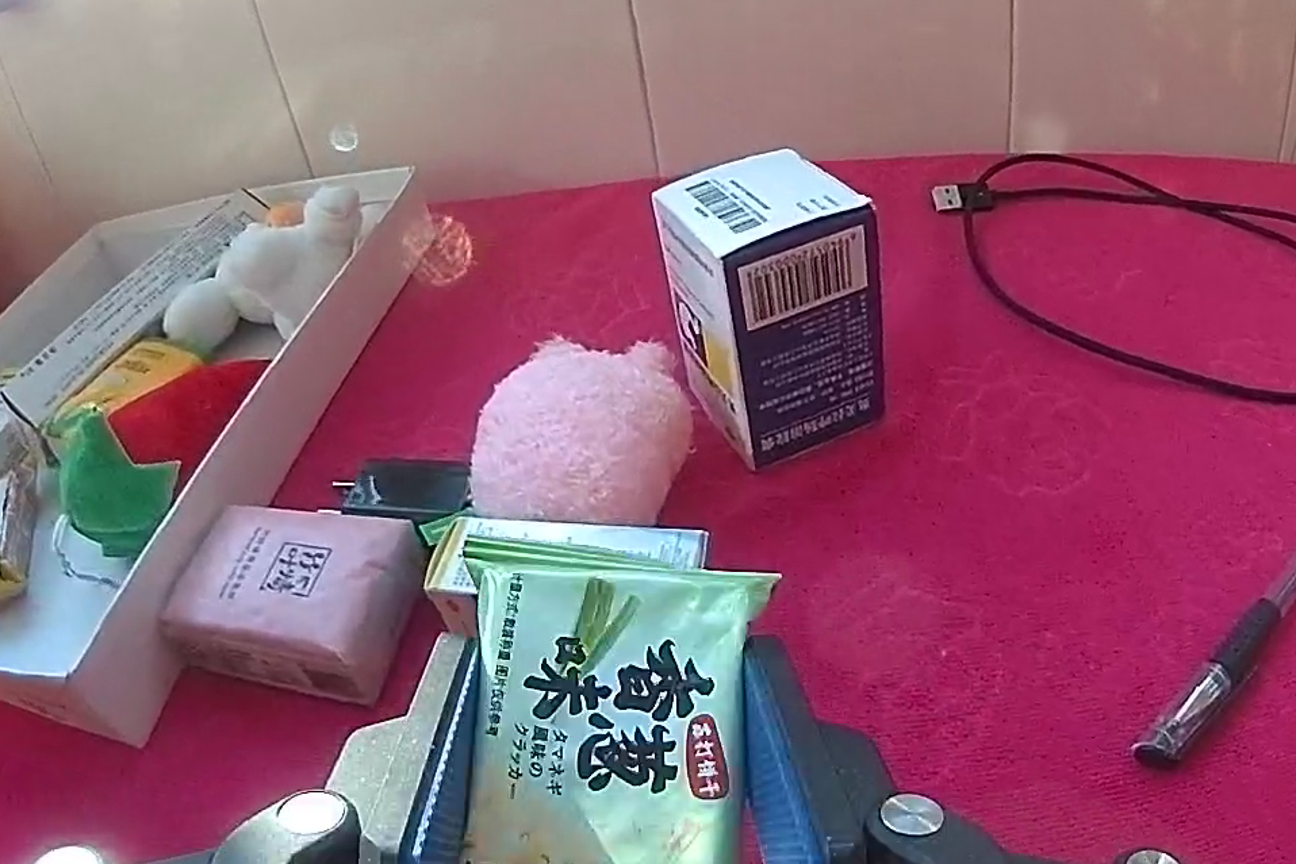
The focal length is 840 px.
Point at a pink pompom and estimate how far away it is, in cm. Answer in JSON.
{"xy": [583, 430], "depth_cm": 22.7}
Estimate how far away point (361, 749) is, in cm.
9.0
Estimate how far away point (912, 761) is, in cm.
18.1
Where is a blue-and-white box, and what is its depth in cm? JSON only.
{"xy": [779, 308], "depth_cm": 22.4}
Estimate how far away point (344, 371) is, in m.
0.339
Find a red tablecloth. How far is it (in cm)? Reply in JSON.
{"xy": [1091, 525], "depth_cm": 21.8}
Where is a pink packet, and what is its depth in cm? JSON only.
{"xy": [286, 592], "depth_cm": 22.0}
